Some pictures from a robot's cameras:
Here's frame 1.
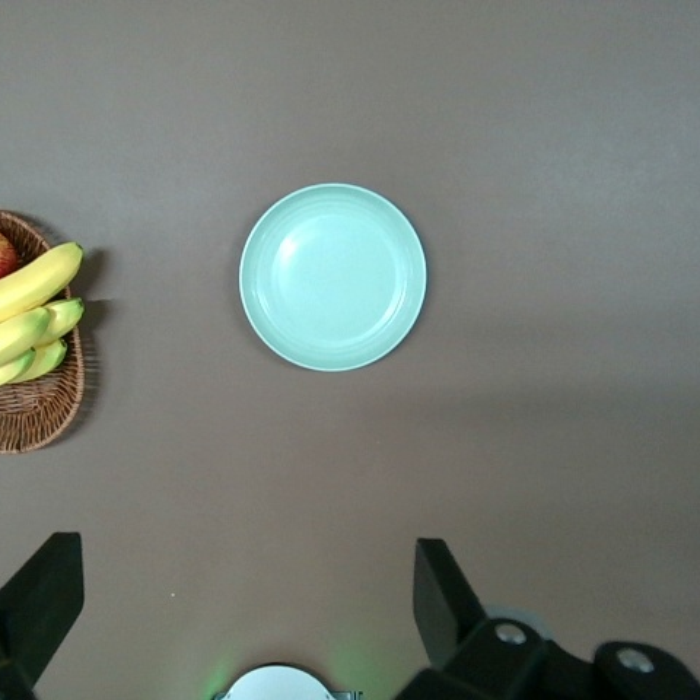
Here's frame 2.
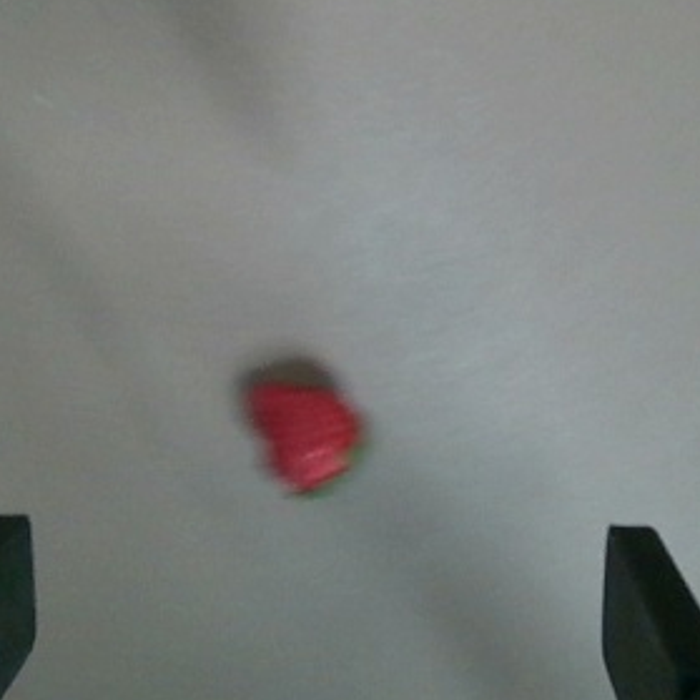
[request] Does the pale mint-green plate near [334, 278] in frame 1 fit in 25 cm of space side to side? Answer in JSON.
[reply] {"result": true}
